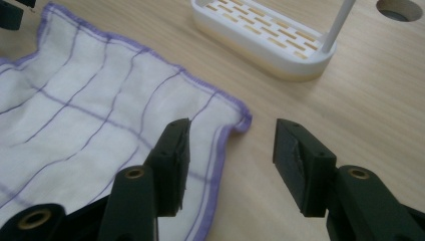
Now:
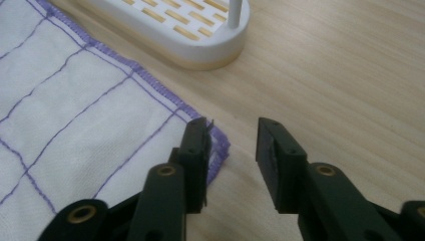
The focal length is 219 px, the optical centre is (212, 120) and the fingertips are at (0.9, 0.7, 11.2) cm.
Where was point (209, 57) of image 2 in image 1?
[305, 72]
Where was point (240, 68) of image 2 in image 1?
[323, 83]
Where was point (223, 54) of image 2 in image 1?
[314, 71]
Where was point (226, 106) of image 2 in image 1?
[315, 108]
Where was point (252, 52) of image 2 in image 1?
[332, 72]
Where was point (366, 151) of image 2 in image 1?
out of view
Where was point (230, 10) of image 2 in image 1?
[324, 40]
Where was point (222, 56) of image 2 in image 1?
[313, 72]
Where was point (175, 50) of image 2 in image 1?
[280, 65]
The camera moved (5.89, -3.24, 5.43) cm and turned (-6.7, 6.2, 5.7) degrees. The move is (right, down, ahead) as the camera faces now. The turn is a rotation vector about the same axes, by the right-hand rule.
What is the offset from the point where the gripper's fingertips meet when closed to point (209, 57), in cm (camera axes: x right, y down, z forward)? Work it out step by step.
Match in image 1: (305, 72)
Lens distortion: small
Without the rotation = (305, 72) rotated by (6.7, -6.2, -5.7) degrees = (274, 39)
Shift in x = 274 − 209 = 65 px
Pixels from centre = 274 − 212 = 62 px
Depth = (focal length × move right − pixels from centre × move ahead) / shift = (219 × 5.89 − 62 × 5.43) / 65 = (1289.91 − 336.66) / 65 = 953.25 / 65 = 14.7 cm
Right of the camera = (x − centre x) × depth / focal length = (209 − 212) × 14.7 / 219 = -0.2 cm
Down from the camera = (y − centre y) × depth / focal length = (57 − 120) × 14.7 / 219 = -4.2 cm
Offset = (right, down, depth) − fingertips = (-0.2, -4.2, 14.7) − (0.9, 0.7, 11.2) = (-1.1, -4.9, 3.5) cm
Would the fingertips close on that exact spot? no
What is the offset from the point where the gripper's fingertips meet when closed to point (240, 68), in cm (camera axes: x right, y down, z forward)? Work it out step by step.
Match in image 1: (323, 83)
Lens distortion: small
Without the rotation = (323, 83) rotated by (6.7, -6.2, -5.7) degrees = (292, 49)
Shift in x = 292 − 240 = 52 px
Pixels from centre = 292 − 212 = 80 px
Depth = (focal length × move right − pixels from centre × move ahead) / shift = (219 × 5.89 − 80 × 5.43) / 52 = (1289.91 − 434.4) / 52 = 855.51 / 52 = 16.5 cm
Right of the camera = (x − centre x) × depth / focal length = (240 − 212) × 16.5 / 219 = 2.1 cm
Down from the camera = (y − centre y) × depth / focal length = (68 − 120) × 16.5 / 219 = -3.9 cm
Offset = (right, down, depth) − fingertips = (2.1, -3.9, 16.5) − (0.9, 0.7, 11.2) = (1.2, -4.6, 5.3) cm
Would the fingertips close on that exact spot? no
